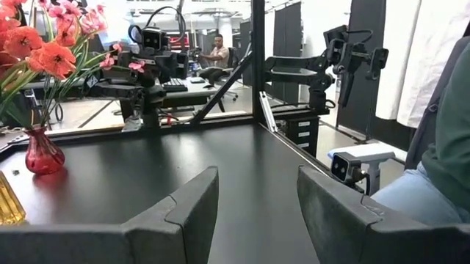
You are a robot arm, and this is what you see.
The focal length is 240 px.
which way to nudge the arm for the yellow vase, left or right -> I'm going with left.
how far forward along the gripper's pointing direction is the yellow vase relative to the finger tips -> Roughly 188 millimeters ahead of the tips.
